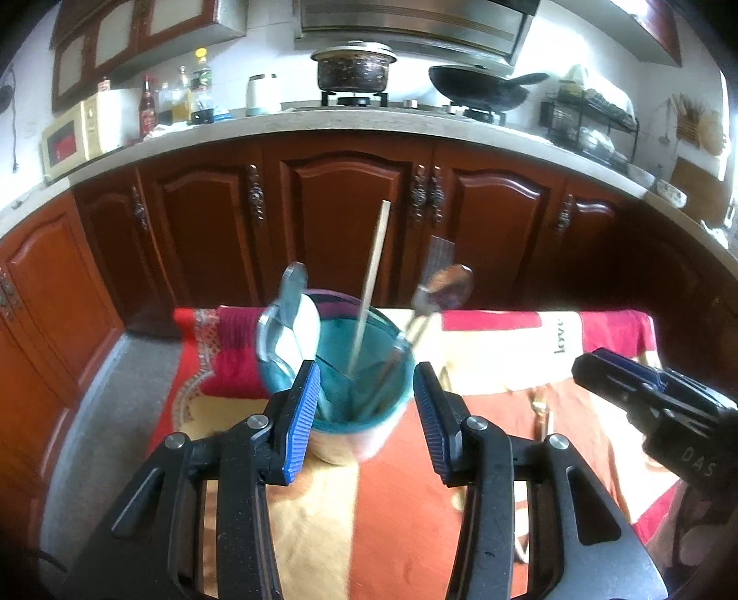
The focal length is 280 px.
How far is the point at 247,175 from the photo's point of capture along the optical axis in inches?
23.64

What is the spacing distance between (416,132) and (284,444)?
628mm

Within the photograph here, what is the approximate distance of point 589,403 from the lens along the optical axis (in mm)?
297

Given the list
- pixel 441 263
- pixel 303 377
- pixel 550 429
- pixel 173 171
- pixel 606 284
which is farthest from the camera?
pixel 606 284

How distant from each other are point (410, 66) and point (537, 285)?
95.7 centimetres

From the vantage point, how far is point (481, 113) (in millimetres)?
708

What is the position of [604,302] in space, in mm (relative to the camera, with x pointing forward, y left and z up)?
(827, -942, 0)

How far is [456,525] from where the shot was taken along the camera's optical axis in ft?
0.660

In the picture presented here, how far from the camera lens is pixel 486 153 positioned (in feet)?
1.850

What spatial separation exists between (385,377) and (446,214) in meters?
0.561

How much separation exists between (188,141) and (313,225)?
40.2 cm

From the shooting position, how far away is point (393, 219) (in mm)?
687

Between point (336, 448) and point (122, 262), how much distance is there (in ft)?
3.323

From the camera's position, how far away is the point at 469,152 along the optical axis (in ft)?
1.860

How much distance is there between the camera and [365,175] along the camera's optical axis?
2.017ft

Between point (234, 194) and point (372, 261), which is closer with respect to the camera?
point (372, 261)

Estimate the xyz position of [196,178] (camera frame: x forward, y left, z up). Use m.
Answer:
(0.591, 0.433, 0.320)

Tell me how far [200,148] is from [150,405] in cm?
86.8

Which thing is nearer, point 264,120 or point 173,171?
point 264,120

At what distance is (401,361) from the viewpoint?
0.225 metres

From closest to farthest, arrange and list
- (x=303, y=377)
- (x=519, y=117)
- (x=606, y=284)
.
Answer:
(x=303, y=377) < (x=606, y=284) < (x=519, y=117)

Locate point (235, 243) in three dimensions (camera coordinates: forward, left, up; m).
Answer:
(0.717, 0.356, 0.163)

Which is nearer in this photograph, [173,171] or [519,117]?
[173,171]
